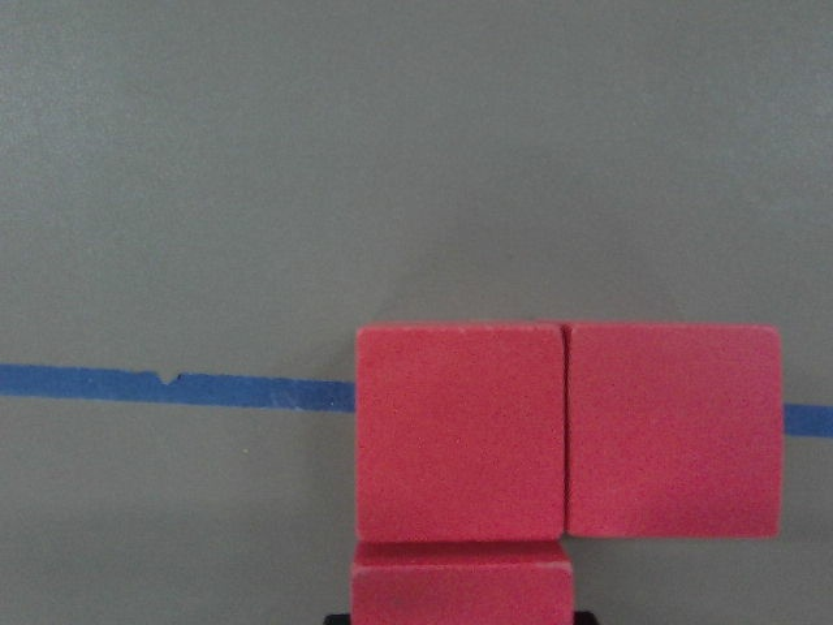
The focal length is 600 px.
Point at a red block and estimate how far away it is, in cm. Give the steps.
Pixel: (674, 409)
Endpoints: (567, 429), (783, 430)
Span in the image = √((783 − 567)² + (430 − 429)²) = 216 px
Physical span ≈ 5.2 cm
Depth = focal length × physical span ÷ span in the image = 600 × 5.2 ÷ 216 = 14.4 cm
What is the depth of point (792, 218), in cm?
19.3
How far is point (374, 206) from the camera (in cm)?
19.1
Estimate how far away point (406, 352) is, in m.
0.14
